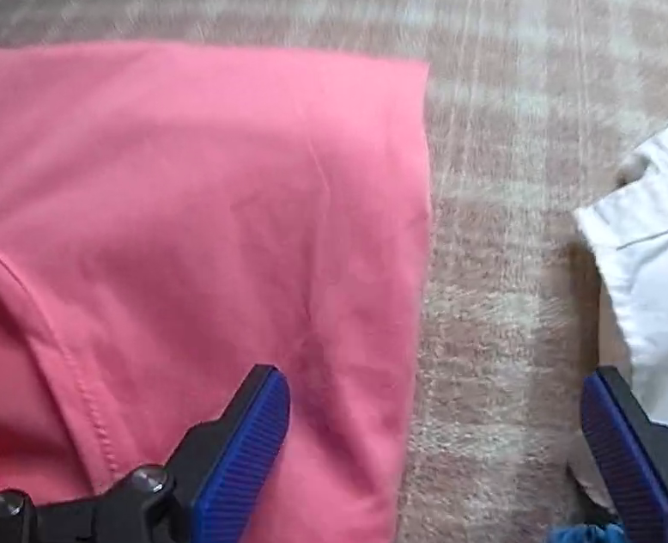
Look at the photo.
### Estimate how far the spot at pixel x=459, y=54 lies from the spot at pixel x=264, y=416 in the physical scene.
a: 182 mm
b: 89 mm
a

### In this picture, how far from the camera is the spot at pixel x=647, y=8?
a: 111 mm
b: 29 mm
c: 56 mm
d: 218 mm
d

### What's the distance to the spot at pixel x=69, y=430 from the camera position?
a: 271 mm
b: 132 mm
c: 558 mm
b

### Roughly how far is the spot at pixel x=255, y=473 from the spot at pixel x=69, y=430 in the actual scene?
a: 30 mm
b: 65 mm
b

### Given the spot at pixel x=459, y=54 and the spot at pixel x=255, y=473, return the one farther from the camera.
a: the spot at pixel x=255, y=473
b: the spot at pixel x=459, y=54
b

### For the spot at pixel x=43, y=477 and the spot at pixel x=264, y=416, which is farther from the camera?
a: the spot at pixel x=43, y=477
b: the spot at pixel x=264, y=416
a

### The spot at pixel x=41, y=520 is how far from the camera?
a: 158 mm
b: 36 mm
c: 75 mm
c

